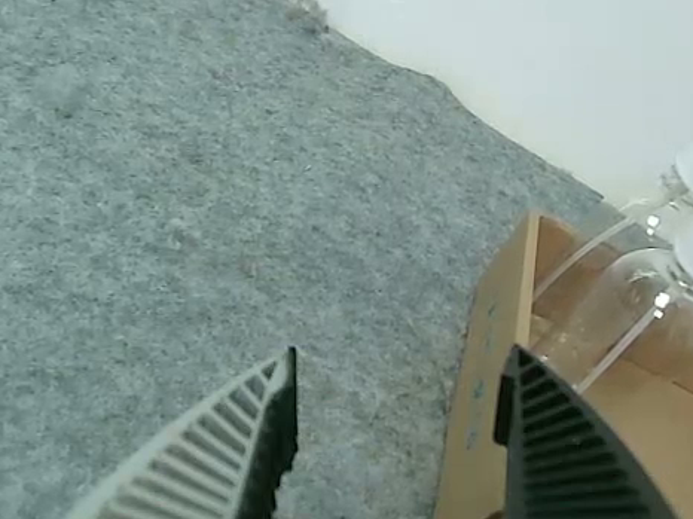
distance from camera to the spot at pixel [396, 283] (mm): 345
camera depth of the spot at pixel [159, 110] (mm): 360
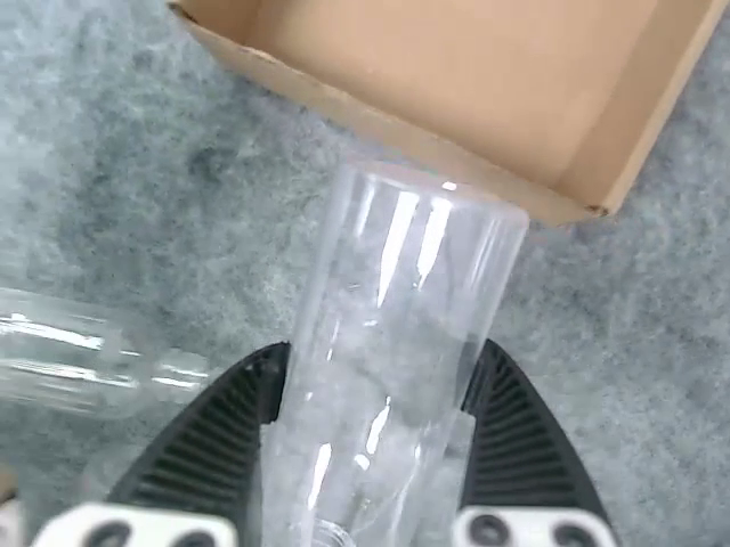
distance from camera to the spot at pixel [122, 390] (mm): 222
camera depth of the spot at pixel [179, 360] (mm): 222
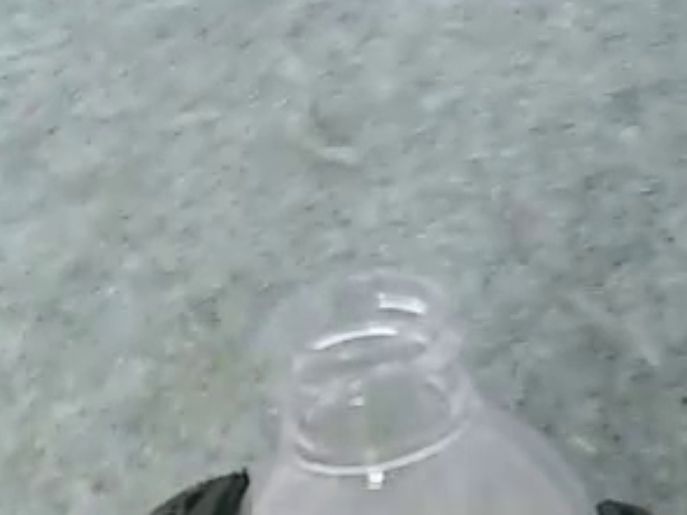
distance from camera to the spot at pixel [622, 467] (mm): 238
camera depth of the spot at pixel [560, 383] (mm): 253
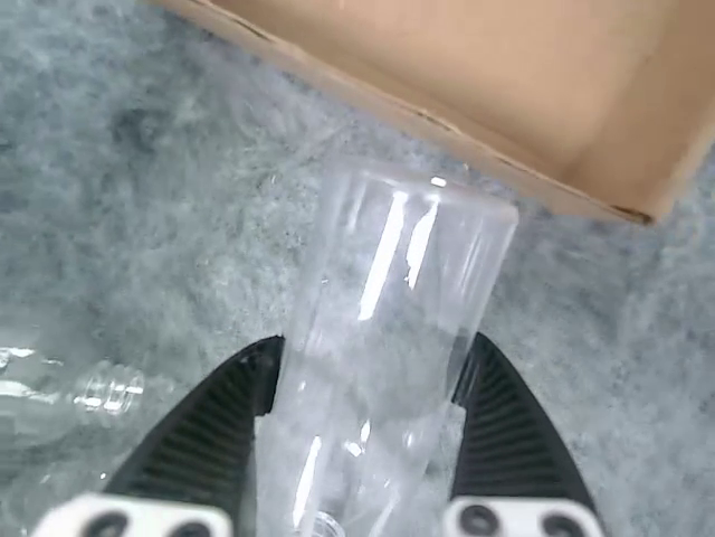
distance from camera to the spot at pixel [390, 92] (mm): 170
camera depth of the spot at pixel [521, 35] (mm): 171
